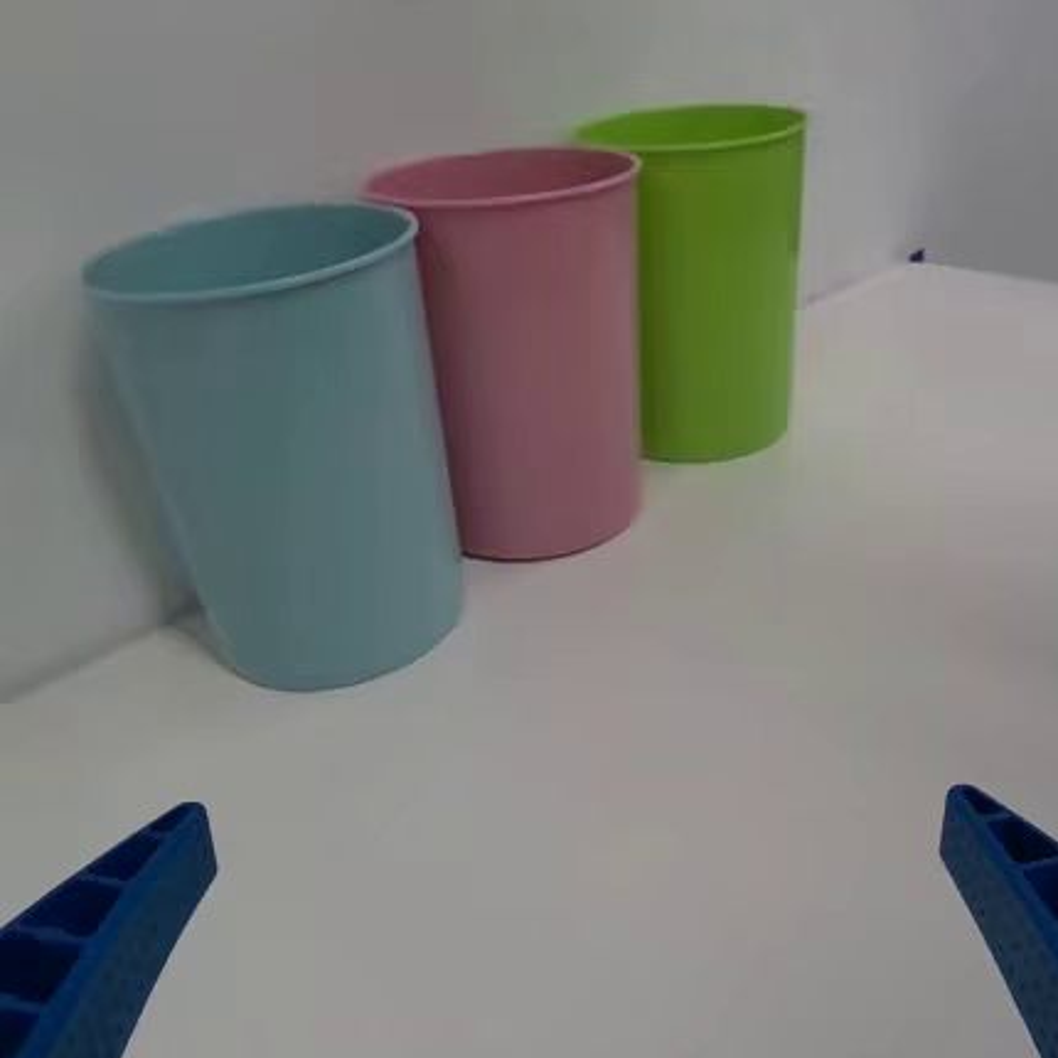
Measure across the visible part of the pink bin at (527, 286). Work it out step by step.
True size ≈ 26.4 cm
Edge pixels: (501, 151), (501, 557)
Apparent size = 557 − 151 = 406 px
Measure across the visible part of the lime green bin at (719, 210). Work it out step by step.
True size ≈ 26.2 cm
Edge pixels: (686, 106), (759, 447)
Apparent size = √((759 − 686)² + (447 − 106)²) = 349 px
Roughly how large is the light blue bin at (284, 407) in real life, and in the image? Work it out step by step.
True size ≈ 26.7 cm
Edge pixels: (243, 212), (306, 687)
Apparent size = √((306 − 243)² + (687 − 212)²) = 479 px
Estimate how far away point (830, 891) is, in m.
0.379
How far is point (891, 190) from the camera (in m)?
1.011
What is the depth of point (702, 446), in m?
0.713
